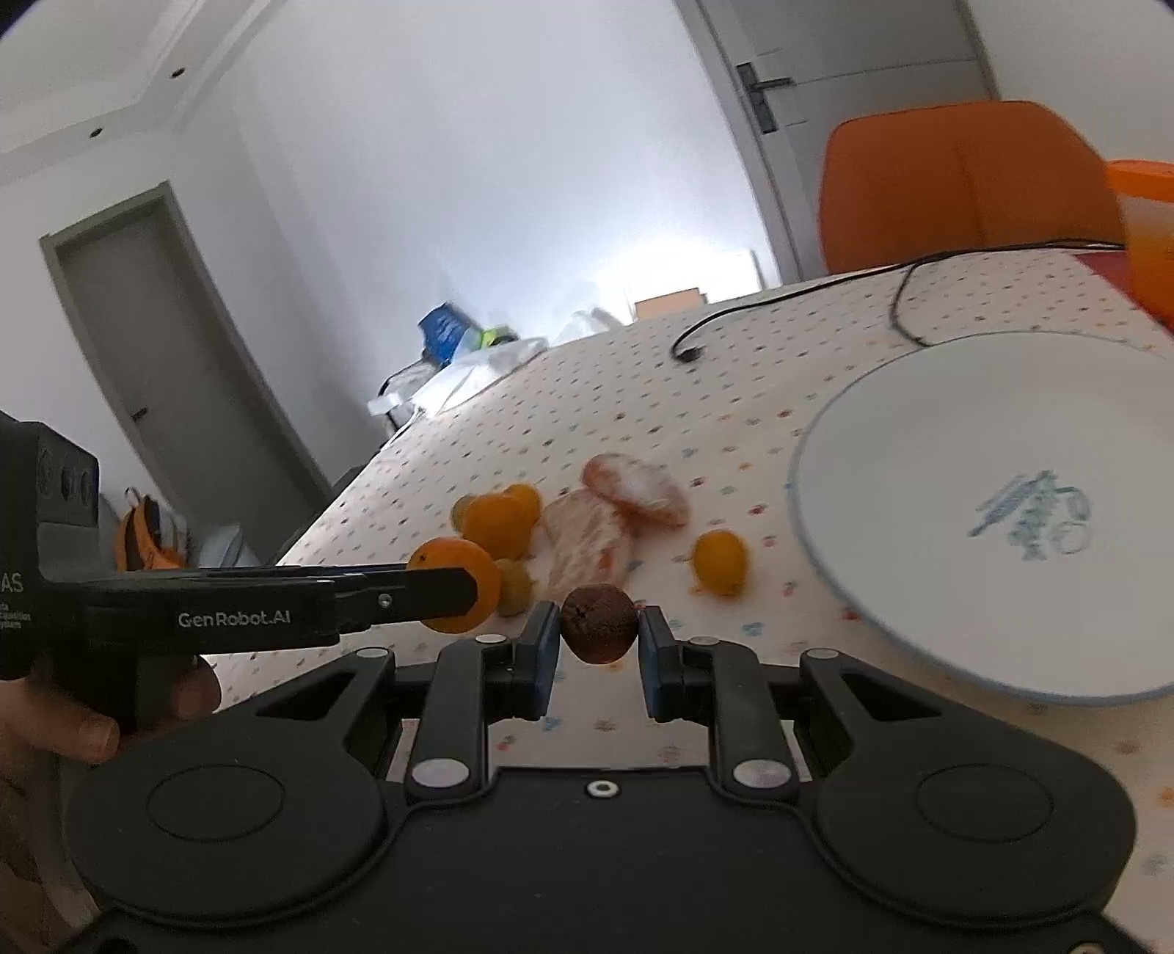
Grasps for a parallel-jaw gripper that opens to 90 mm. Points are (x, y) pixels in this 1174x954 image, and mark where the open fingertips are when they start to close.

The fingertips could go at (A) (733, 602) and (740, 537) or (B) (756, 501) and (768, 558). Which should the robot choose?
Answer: A

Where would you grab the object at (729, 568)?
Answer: [[726, 629], [729, 520]]

